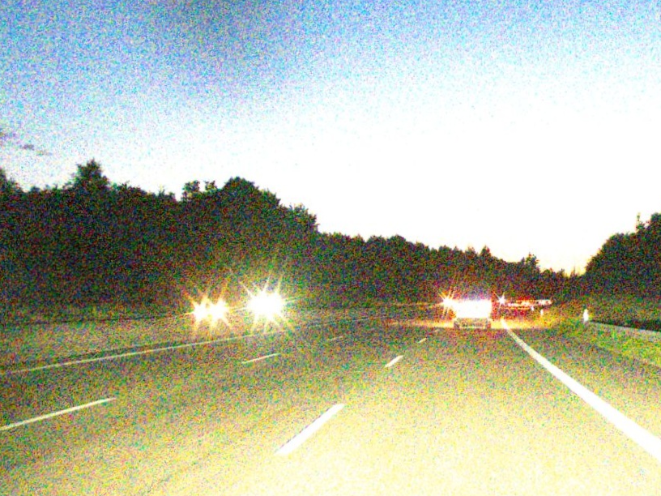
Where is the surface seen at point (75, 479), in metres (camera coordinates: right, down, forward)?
(-2.14, 1.87, 11.35)

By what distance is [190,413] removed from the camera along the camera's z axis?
17.8 m

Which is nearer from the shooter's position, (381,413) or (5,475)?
(5,475)

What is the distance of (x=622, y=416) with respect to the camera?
57.6 ft

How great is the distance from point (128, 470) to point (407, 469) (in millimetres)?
2501

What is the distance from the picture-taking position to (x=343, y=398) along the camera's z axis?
20.4 meters

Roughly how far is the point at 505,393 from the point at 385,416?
5.11 m

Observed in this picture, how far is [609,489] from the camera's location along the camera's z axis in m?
10.7

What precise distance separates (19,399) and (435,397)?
6.28 metres

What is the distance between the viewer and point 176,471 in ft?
39.2

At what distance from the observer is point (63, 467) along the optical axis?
1211 cm

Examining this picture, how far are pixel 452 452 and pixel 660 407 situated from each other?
6.94 m

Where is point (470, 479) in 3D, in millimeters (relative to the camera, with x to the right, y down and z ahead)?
(1212, 1920, 11262)

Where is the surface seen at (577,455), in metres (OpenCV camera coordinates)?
(2.50, 2.02, 13.09)

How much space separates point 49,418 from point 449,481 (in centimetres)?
728

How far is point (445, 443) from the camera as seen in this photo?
1418cm

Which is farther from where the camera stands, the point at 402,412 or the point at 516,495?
the point at 402,412

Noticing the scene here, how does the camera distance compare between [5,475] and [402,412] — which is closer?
[5,475]

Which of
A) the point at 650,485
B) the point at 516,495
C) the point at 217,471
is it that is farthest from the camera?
the point at 217,471

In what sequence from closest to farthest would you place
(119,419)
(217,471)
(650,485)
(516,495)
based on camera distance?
1. (516,495)
2. (650,485)
3. (217,471)
4. (119,419)

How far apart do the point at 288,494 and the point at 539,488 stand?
2055 millimetres

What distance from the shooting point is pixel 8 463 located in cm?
1235

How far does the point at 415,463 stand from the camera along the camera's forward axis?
12.4m
